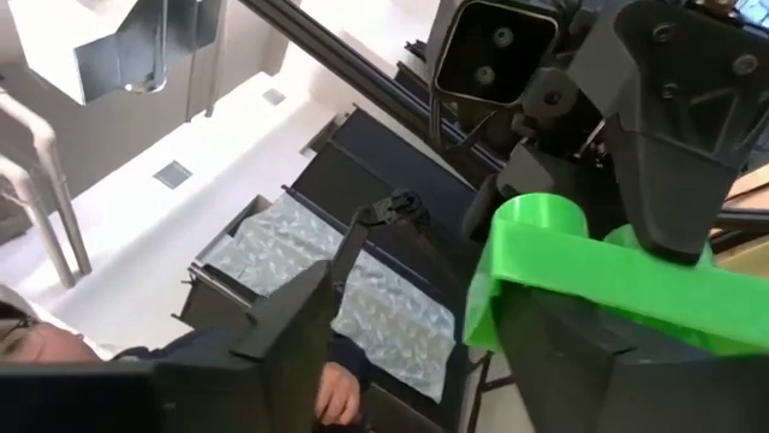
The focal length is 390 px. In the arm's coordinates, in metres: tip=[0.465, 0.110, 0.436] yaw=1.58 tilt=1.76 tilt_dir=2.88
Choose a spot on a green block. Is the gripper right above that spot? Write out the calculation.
Green block: pixel (703, 302)
Spot straight below the gripper: (472, 317)
Error right in the image ≈ 0.035 m
Error up in the image ≈ -0.022 m, ignoring height (the point only appears above the landing spot because of the viewpoint)
Image right, in the arm's axes = (cos(yaw), sin(yaw)) = (cos(1.58), sin(1.58)) = (-0.009, 1.000)
Image up, in the arm's axes = (-sin(yaw), cos(yaw)) = (-1.000, -0.009)
Move = error right × image right + error up × image up = 0.035 × (-0.009, 1.000) + (-0.022) × (-1.000, -0.009) = (0.022, 0.035) m
Target = tip + move = (0.465, 0.110) + (0.022, 0.035) = (0.487, 0.145) m
Distance to move = √(0.022² + 0.035²) = 0.041 m
Lined up (within 0.02 m)? 0.041 ≥ 0.02, so no
